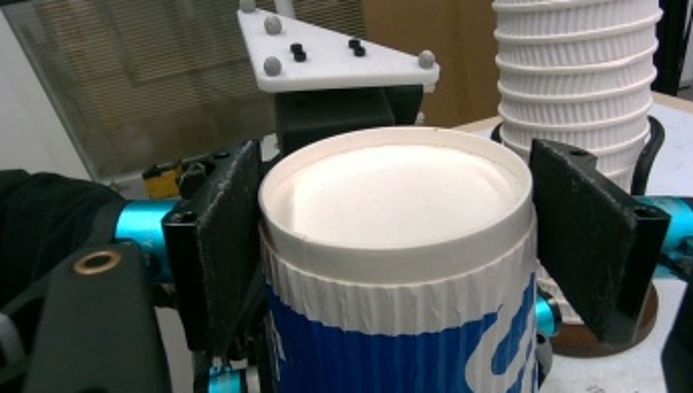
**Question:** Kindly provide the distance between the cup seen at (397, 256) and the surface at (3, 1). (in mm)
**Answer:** About 1515 mm.

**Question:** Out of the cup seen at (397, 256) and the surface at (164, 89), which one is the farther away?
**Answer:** The surface at (164, 89).

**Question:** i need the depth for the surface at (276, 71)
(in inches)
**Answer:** About 6.1 in.

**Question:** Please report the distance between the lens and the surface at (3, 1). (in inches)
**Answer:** About 46.0 in.

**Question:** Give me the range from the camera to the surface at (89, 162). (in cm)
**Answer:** About 271.1 cm.

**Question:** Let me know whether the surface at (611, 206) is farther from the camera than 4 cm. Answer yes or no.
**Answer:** Yes.

